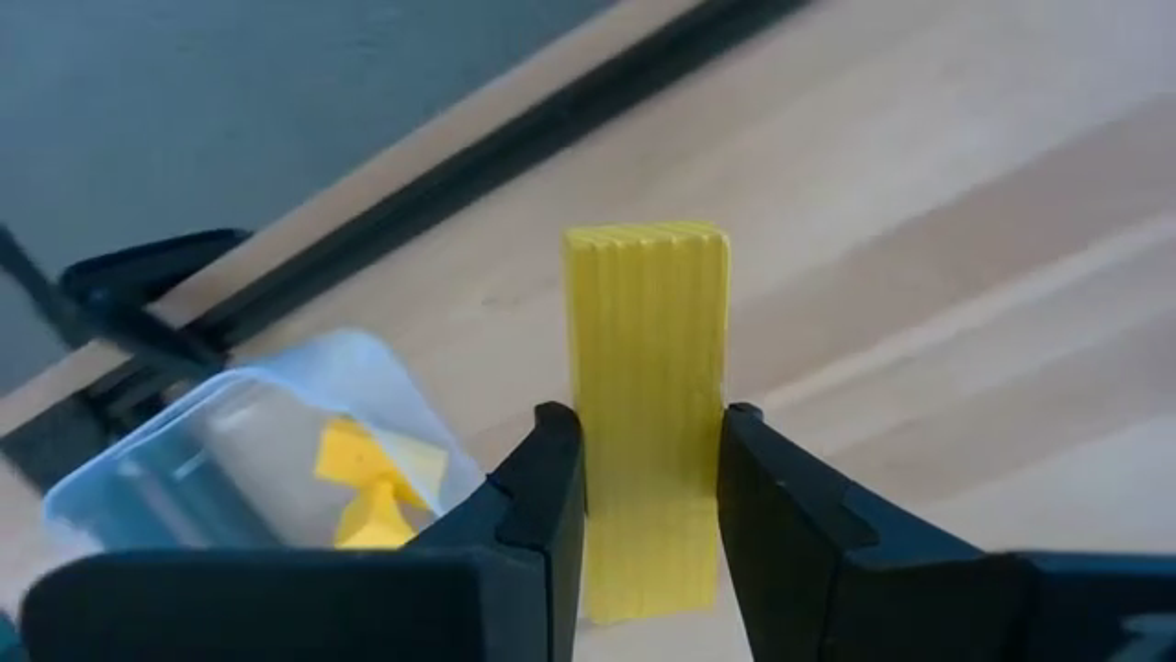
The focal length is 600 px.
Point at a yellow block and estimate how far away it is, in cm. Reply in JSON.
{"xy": [647, 269], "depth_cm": 9.2}
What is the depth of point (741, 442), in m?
0.091
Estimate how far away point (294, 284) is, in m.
0.265
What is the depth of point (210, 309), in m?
0.268
